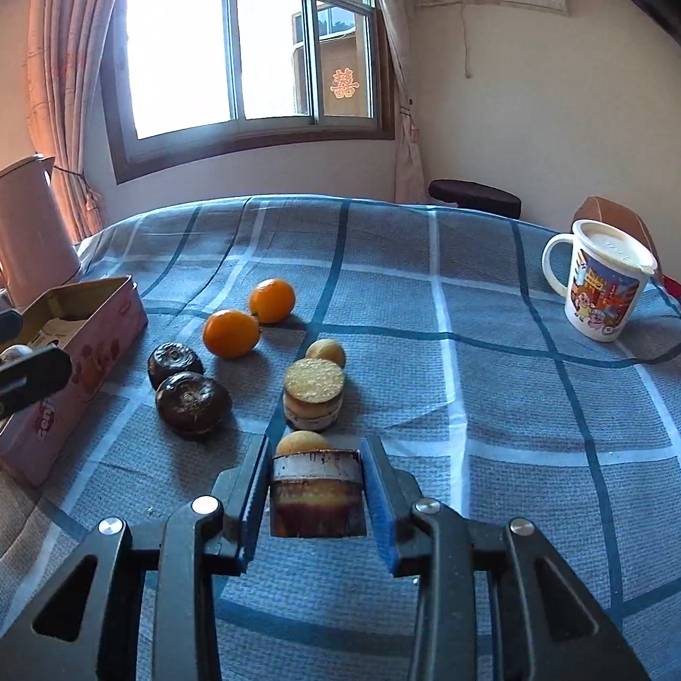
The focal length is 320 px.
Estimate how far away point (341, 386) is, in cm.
17.2
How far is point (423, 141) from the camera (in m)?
1.922
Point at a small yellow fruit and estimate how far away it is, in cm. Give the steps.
Position in the image: (325, 348)
Edges: (310, 346), (345, 355)
Span in pixels = sqrt((345 - 310)**2 + (355 - 346)**2) = 36 px
Actual span ~ 2.3 cm
Distance from the camera = focal length * actual span / span in pixels = 320 * 2.3 / 36 = 20.4 cm
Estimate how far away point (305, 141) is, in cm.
140.6
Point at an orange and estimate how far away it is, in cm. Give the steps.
Position in the image: (232, 332)
Edges: (206, 322), (255, 346)
Span in pixels = sqrt((255 - 206)**2 + (346 - 322)**2) = 55 px
Actual span ~ 4.0 cm
Distance from the camera = focal length * actual span / span in pixels = 320 * 4.0 / 55 = 23.3 cm
